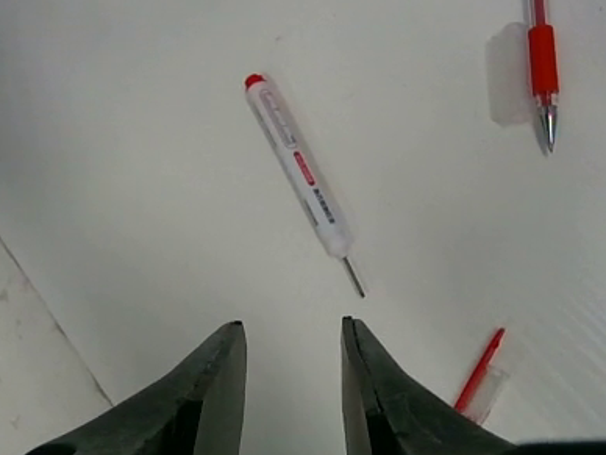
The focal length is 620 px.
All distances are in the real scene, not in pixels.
How far from the spot at pixel (461, 247) is the spot at pixel (80, 352)? 20.1 cm
Quick one: depth of the spot at pixel (80, 352)? 32.0 cm
How much depth separates the spot at pixel (277, 235) from the spot at pixel (153, 55)? 4.7 cm
Say how far the spot at pixel (250, 402) is from the spot at pixel (153, 55). 19.3 cm
Depth of the spot at pixel (219, 138) from the viewer? 31.6 cm
the depth at the spot at pixel (461, 247)? 26.3 cm
Depth to the spot at pixel (250, 402), please. 28.2 cm
